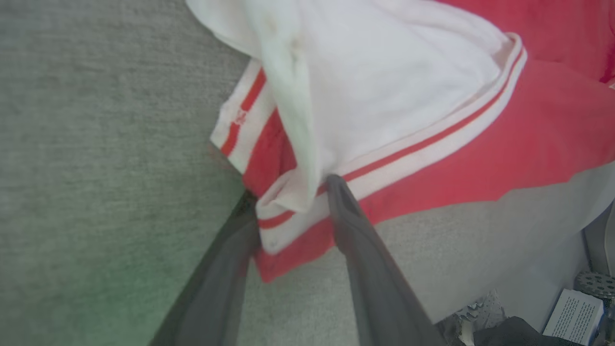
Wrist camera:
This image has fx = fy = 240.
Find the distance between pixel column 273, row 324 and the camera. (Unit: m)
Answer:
0.113 m
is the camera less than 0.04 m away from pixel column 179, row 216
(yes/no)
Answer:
No
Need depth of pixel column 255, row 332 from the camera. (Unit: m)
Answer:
0.110 m
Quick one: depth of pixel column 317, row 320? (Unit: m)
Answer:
0.124 m
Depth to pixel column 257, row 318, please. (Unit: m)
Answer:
0.108 m
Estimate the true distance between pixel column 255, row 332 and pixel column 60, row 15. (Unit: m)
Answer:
0.135 m
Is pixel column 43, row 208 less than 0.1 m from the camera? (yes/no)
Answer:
Yes
